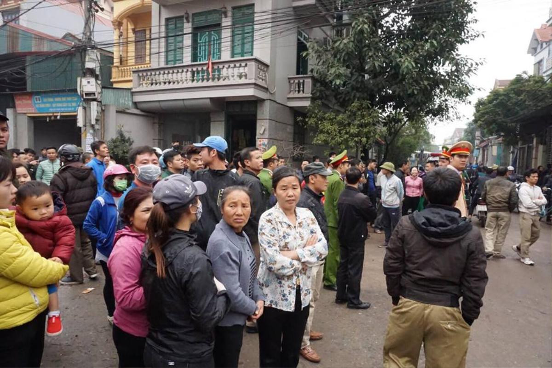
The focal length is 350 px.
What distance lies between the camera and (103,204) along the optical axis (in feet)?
11.9

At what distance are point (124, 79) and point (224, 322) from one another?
1572cm

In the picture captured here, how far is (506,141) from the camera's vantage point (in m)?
21.3

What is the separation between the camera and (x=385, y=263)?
8.24 feet

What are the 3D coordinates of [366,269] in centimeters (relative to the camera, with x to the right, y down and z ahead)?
(157, 149, 600)

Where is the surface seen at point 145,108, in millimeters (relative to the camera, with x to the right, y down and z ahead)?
(-4848, -2811, 12789)

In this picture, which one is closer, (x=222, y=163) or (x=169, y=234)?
(x=169, y=234)

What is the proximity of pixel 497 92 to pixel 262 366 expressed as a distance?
2309cm

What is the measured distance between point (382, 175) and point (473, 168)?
8921mm

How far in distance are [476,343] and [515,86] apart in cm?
2135

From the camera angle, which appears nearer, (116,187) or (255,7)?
(116,187)

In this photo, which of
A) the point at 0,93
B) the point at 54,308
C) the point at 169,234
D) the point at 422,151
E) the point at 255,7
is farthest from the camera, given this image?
the point at 422,151

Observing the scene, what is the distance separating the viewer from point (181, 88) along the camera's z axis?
38.4 feet

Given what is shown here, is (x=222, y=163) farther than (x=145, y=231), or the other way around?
(x=222, y=163)

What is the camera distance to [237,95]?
1099 centimetres

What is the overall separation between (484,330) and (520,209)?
362cm

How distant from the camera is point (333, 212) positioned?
4.83 meters

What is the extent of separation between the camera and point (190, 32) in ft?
36.6

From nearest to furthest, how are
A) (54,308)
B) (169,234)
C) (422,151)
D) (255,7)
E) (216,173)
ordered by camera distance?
(169,234), (54,308), (216,173), (255,7), (422,151)

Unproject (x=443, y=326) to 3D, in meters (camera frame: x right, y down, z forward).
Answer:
(1.10, 0.94, 2.27)

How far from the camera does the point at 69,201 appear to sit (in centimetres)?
460

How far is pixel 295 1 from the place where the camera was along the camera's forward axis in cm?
1214

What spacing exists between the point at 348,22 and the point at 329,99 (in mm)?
2505
